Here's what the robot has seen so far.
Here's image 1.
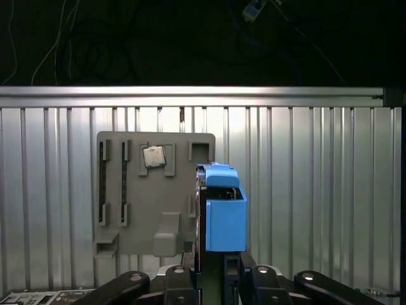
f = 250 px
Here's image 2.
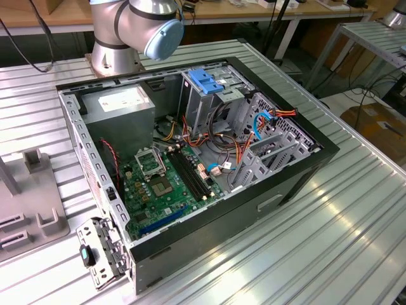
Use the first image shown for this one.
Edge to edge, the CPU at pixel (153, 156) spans 1.5 inches.
